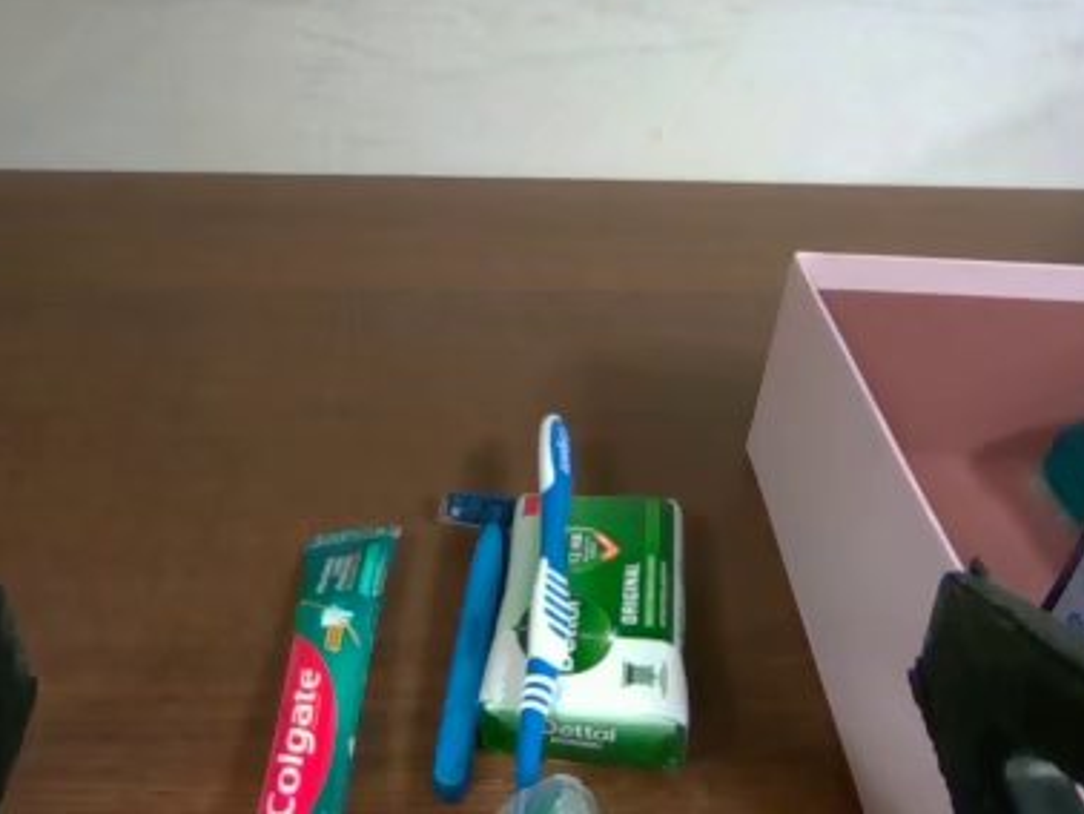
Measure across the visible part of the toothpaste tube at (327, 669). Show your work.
True size ≈ 2.2 cm
Edge pixels: (288, 662), (364, 677)
Size in the image = √((364 - 288)² + (677 - 662)²) = 77 px
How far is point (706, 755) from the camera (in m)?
0.27
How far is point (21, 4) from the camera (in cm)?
55.6
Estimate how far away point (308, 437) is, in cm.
38.6
